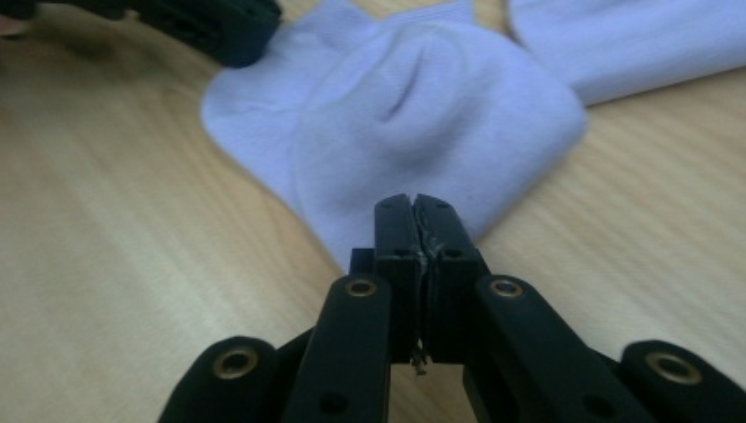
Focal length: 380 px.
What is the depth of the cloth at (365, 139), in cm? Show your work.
Real span ≈ 8.0 cm
Opposite edges: (296, 210), (477, 28)
Span in the image = √((477 - 296)² + (210 - 28)²) = 257 px
Distance from the camera = focal length · real span / span in the image = 380 · 8.0 / 257 = 11.8 cm
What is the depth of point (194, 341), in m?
0.109
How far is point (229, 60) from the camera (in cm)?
13.7
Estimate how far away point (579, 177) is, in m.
0.119
